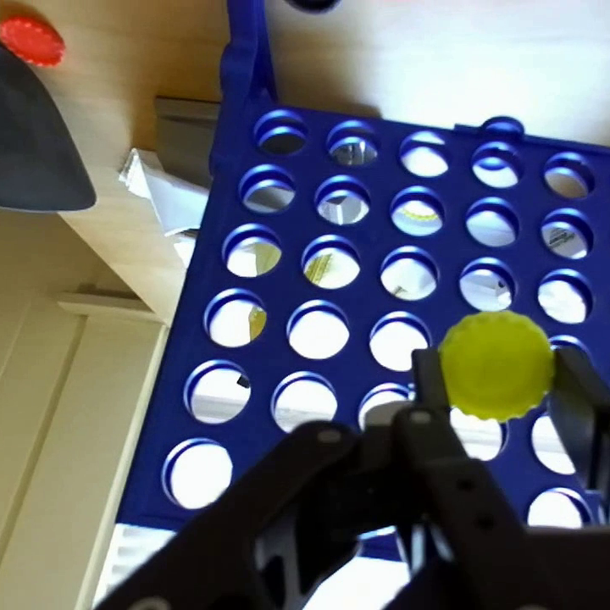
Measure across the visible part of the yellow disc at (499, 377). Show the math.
Real span ≈ 2.8 cm
Edges: (487, 312), (508, 418)
Apparent span = sqrt((508 - 487)^2 + (418 - 312)^2) = 108 px
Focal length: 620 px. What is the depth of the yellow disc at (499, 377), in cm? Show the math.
Depth = focal length * real span / apparent span = 620 * 2.8 / 108 = 16.1 cm
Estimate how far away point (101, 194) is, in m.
0.504
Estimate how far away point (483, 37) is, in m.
0.312
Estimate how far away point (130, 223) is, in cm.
54.6
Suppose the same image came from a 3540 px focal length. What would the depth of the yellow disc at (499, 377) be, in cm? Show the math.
Depth = focal length * real span / apparent span = 3540 * 2.8 / 108 = 91.8 cm
